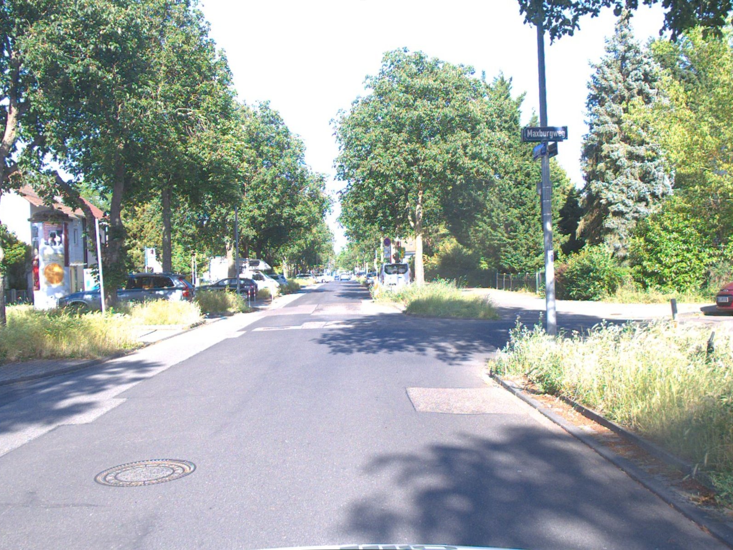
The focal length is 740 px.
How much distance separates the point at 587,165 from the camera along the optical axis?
4737cm

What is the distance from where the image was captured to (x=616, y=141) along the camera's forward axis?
145 ft

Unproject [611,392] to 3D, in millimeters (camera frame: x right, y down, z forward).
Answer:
(2536, 1158, 7671)

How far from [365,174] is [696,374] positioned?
87.9 ft

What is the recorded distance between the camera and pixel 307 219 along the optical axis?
51728 mm

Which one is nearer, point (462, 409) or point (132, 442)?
point (132, 442)

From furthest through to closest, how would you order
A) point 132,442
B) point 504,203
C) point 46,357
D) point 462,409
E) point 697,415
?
1. point 504,203
2. point 46,357
3. point 462,409
4. point 132,442
5. point 697,415

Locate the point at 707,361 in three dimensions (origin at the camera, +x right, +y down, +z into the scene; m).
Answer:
(3.61, 0.87, 7.87)

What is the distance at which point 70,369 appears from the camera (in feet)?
43.4

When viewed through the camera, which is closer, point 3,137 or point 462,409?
point 462,409

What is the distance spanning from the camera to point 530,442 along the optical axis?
22.3ft

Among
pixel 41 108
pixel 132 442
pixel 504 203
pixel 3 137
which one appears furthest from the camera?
pixel 504 203

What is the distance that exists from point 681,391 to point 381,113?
29.1m

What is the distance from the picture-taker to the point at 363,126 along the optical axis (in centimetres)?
3487

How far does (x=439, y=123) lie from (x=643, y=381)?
27.2 metres

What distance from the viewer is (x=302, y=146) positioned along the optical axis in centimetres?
5383

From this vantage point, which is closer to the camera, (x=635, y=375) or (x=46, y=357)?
(x=635, y=375)

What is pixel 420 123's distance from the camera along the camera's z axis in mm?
33175

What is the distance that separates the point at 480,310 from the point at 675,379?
17.3m

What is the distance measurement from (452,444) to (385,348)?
8.33 metres

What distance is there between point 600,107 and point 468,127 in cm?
1505

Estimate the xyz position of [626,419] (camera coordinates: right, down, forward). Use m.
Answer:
(2.46, 1.30, 7.02)

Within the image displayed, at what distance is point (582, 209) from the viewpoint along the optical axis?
191 feet
